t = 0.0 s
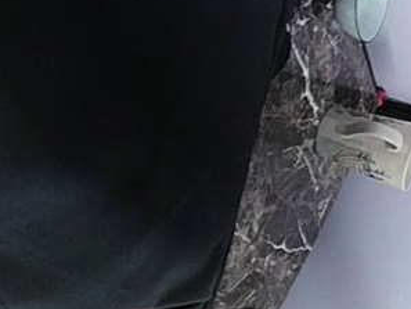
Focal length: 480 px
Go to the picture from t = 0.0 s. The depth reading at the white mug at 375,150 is 586 mm.
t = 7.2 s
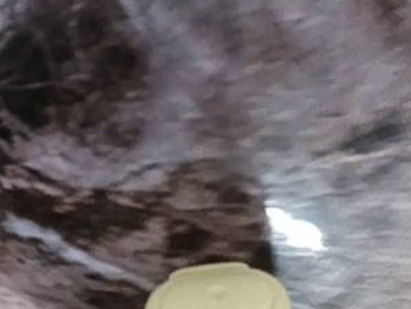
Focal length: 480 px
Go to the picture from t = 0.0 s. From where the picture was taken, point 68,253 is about 216 mm away.
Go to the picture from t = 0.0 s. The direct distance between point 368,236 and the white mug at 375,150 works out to 297 mm.
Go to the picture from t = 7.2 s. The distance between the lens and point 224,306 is 77 mm.
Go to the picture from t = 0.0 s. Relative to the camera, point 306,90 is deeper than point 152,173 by 338 mm.
